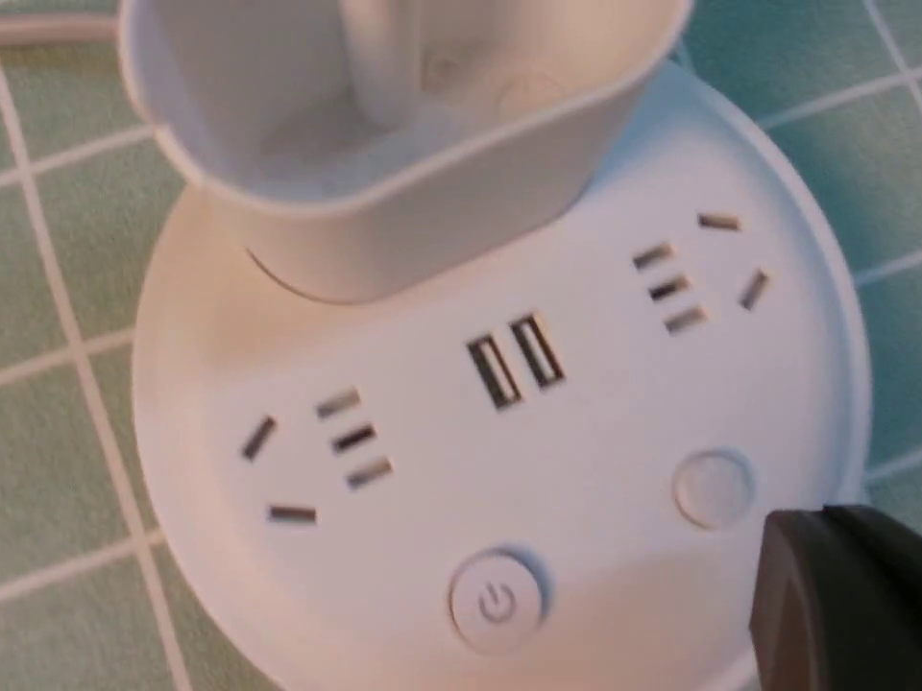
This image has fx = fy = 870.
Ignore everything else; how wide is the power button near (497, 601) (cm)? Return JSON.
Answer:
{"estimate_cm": 1.6}
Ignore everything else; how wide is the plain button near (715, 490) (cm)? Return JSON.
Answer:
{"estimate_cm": 1.5}
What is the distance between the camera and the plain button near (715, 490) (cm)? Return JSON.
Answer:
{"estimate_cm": 15.3}
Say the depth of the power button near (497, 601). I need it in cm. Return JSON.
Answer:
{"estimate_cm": 14.6}
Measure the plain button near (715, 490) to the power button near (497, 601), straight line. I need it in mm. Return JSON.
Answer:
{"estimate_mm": 43}
